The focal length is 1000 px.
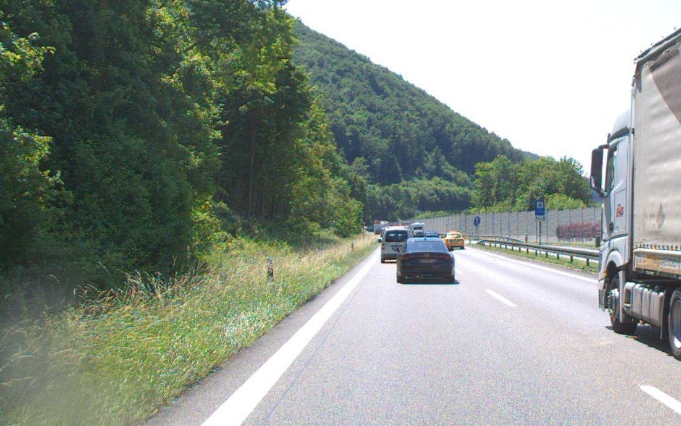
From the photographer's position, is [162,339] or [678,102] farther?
[678,102]

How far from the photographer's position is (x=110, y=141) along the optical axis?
861 inches

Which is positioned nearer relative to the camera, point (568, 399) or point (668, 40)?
point (568, 399)

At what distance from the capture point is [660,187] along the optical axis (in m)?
13.2

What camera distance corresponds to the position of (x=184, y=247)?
2726 centimetres

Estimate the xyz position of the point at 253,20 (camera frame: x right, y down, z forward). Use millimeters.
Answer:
(-5808, -12272, 67437)

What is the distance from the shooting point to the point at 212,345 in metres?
11.7

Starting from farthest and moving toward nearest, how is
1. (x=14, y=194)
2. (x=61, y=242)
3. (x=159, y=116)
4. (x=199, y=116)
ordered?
(x=199, y=116) → (x=159, y=116) → (x=61, y=242) → (x=14, y=194)

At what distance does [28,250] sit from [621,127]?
9.57 meters

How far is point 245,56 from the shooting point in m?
70.3

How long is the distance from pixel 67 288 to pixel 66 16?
32.3ft

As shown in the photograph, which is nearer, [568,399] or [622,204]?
[568,399]

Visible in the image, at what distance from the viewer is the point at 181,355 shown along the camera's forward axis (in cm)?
1031

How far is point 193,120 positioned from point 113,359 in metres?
20.2

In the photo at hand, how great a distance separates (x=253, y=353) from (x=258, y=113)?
209ft

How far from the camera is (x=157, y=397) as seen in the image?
885 cm

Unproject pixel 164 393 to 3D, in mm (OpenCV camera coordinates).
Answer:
(-1575, 1547, 9100)

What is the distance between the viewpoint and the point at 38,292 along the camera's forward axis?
16422mm

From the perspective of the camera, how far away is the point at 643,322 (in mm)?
14245

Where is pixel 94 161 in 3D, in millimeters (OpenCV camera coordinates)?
(-4818, -967, 20032)

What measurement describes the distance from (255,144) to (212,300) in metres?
60.9

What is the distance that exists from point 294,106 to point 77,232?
184 feet

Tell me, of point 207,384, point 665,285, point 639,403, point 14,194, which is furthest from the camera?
point 14,194
